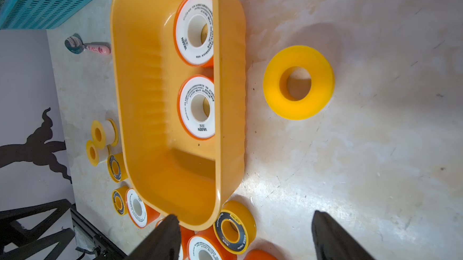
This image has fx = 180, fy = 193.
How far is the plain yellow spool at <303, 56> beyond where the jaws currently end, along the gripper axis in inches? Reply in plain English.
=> Only counting the approach direction, the plain yellow spool at <303, 56> is forward of the fingertip plane by 3.5 inches.
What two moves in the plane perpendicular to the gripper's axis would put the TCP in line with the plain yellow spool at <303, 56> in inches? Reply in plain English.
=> Depth aside, aligning with the plain yellow spool at <303, 56> needs a move of 1.7 inches to the right and 2.7 inches up.
